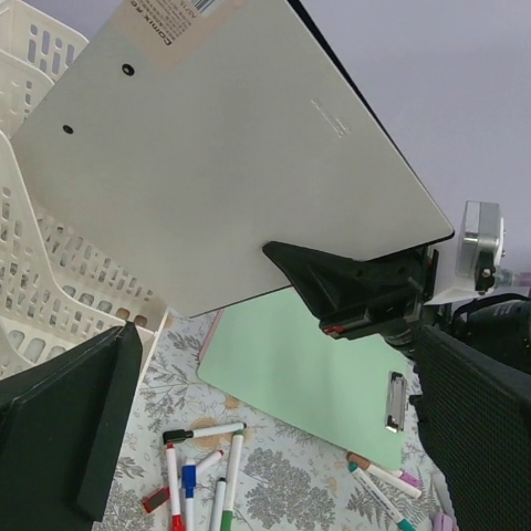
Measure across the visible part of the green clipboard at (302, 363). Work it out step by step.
True size ≈ 28.8 cm
Endpoints: (218, 321), (387, 405)
Apparent size = sqrt((387 - 218)^2 + (405 - 321)^2) = 189 px
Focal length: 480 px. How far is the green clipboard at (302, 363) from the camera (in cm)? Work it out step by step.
Distance from the camera = focal length * true size / apparent size = 480 * 28.8 / 189 = 73.1 cm
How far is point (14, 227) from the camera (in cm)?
42.4
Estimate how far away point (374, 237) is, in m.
0.35
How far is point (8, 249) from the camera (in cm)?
44.9
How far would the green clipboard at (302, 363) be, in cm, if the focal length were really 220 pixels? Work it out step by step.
Distance from the camera = focal length * true size / apparent size = 220 * 28.8 / 189 = 33.5 cm
